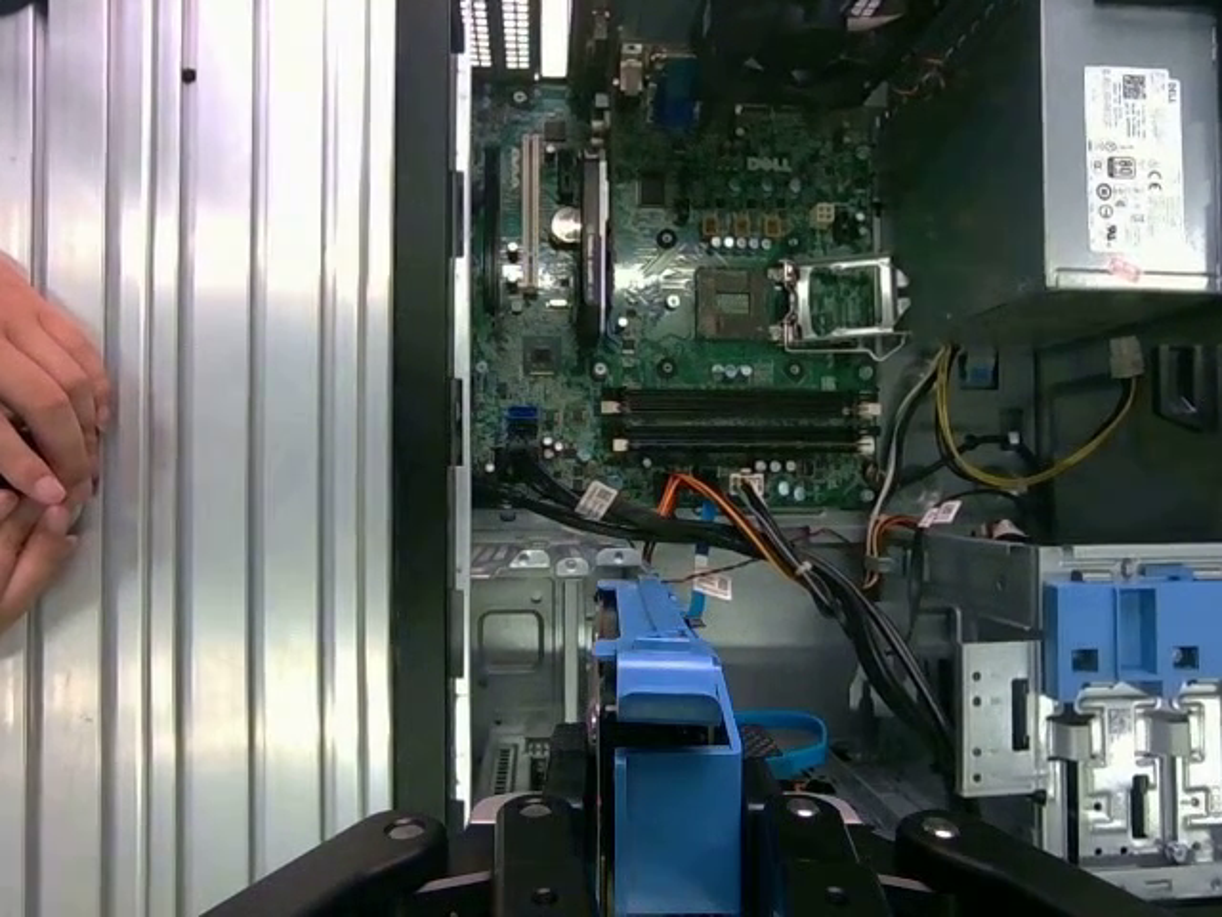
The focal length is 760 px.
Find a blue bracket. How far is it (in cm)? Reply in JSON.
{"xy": [676, 791], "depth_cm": 11.5}
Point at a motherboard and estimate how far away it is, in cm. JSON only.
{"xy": [659, 335], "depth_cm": 43.8}
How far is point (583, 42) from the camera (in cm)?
39.2
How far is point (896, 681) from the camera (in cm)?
33.9
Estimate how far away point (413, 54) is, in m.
0.270
